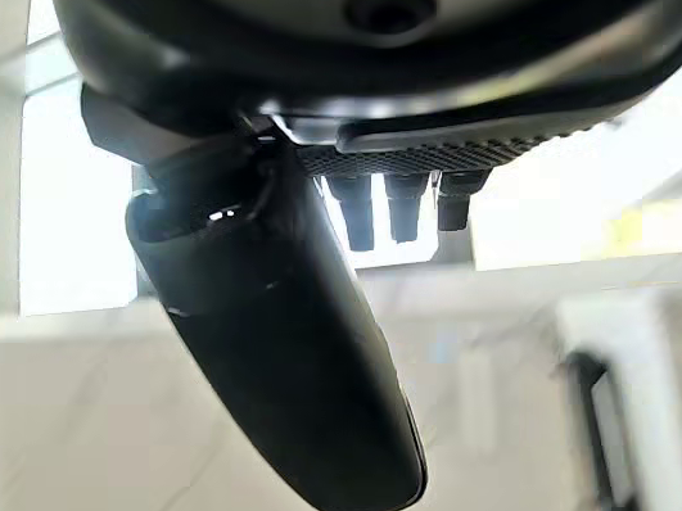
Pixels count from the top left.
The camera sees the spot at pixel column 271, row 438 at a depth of 80 millimeters.
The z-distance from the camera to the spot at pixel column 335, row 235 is 76 millimeters.
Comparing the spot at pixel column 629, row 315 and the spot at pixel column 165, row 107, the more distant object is the spot at pixel column 629, row 315.
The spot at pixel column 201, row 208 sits 64 millimeters from the camera.
